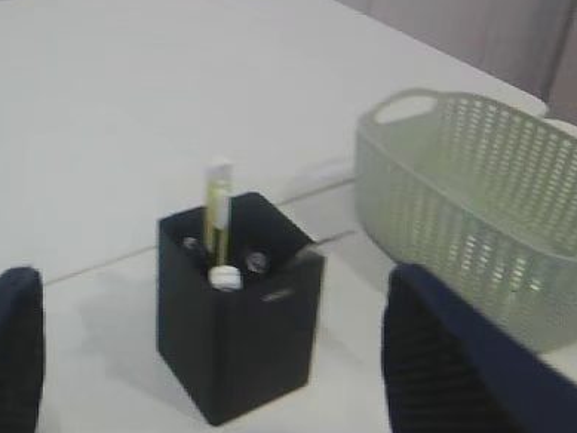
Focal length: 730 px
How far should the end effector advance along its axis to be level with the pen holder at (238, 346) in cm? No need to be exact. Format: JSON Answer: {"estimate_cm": 23}
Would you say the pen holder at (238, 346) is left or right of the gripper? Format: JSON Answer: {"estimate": "right"}
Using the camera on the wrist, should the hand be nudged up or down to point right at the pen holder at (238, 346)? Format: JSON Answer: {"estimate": "down"}
